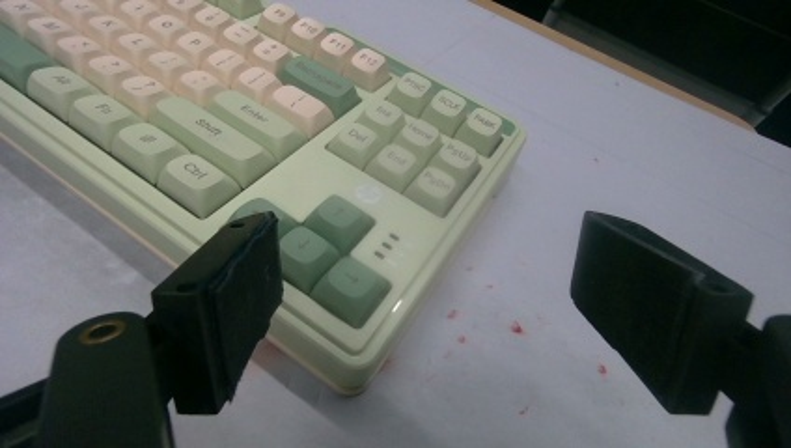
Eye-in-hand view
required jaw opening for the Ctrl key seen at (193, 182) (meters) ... 0.02
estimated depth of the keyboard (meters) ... 0.17
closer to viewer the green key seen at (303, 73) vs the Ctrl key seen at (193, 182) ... Ctrl key
